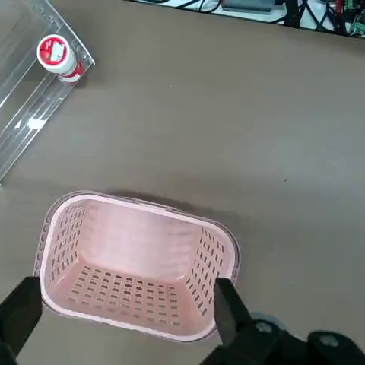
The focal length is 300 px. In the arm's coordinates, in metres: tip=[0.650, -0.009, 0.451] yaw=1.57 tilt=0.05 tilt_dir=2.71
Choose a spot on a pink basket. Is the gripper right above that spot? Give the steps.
Pink basket: at (137, 205)
Where the gripper would land: (138, 205)
Error right in the image ≈ -0.002 m
Error up in the image ≈ 0.000 m
Image right, in the arm's axes = (cos(yaw), sin(yaw)) = (cos(1.57), sin(1.57)) = (0.001, 1.000)
Image up, in the arm's axes = (-sin(yaw), cos(yaw)) = (-1.000, 0.001)
Move = error right · image right + error up · image up = -0.002 · (0.001, 1.000) + 0.000 · (-1.000, 0.001) = (0.000, -0.002) m
New position = tip + move = (0.650, -0.009) + (0.000, -0.002) = (0.650, -0.011) m
Length of the move = √(0.000² + (-0.002)²) = 0.002 m
Lined up (within 0.02 m)? 0.002 < 0.02, so yes
